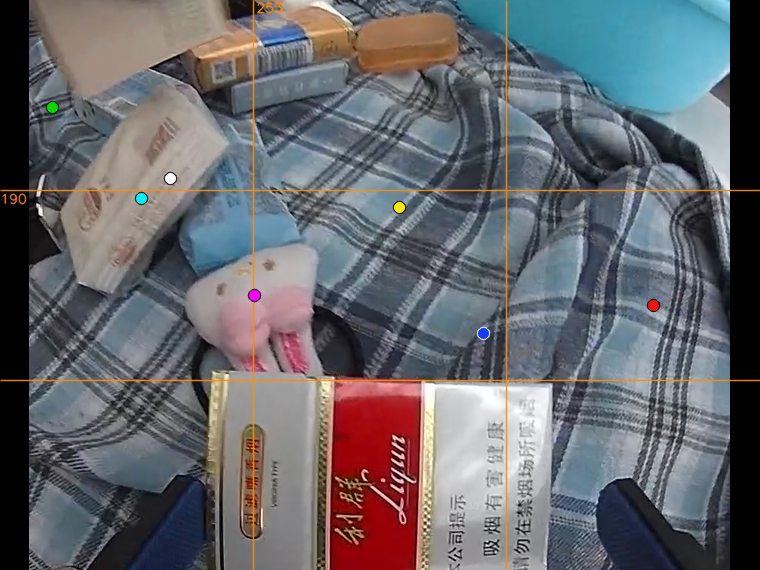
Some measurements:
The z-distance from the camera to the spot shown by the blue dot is 14.2 centimeters.
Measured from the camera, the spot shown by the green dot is 22.2 centimeters away.
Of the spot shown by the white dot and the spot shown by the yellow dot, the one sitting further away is the spot shown by the yellow dot.
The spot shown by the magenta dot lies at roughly 13.6 centimeters from the camera.
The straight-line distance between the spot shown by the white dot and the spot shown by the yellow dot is 9.6 centimeters.
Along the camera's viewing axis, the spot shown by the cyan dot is 14.2 centimeters out.
